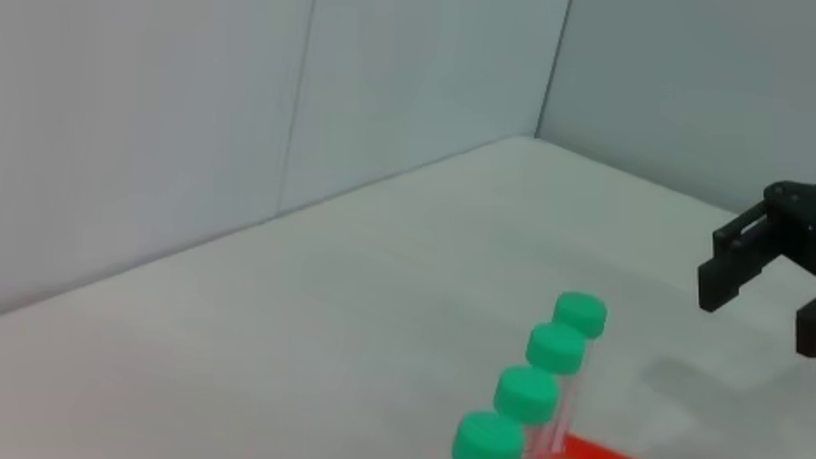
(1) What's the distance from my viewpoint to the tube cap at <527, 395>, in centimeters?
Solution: 35.4 cm
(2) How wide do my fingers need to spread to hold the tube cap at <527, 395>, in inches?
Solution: 0.8 in
